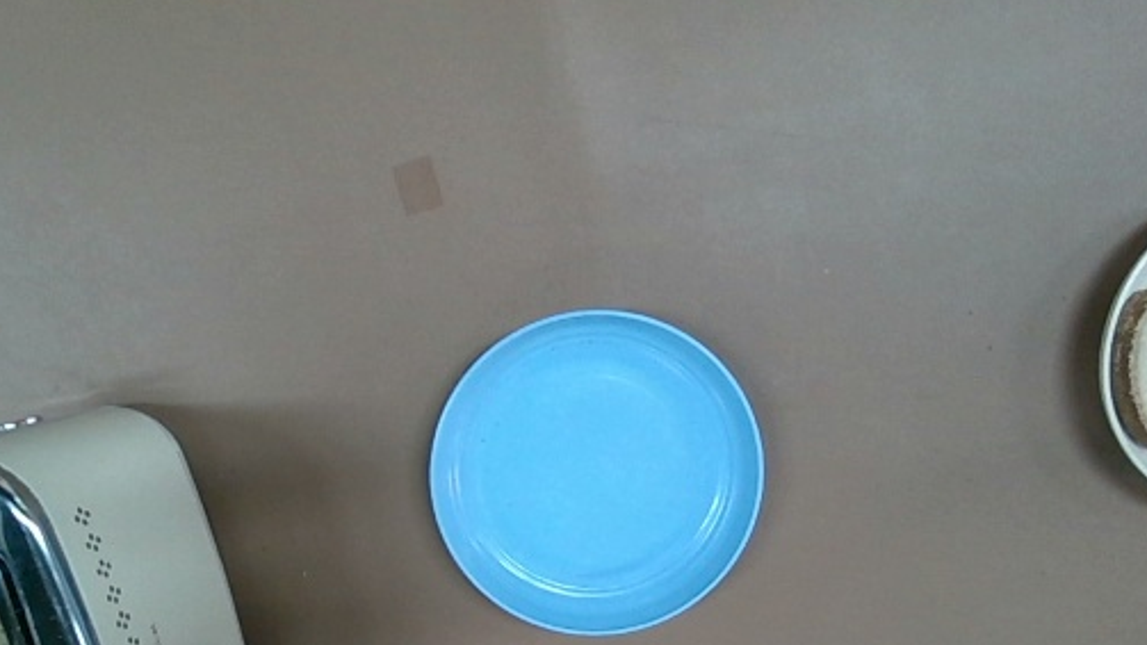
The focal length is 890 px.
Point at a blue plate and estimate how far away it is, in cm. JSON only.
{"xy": [598, 443], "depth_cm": 54.2}
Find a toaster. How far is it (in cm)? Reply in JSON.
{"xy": [67, 523], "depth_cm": 39.3}
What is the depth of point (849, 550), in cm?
55.9
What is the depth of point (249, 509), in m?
0.558
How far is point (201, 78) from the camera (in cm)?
51.2
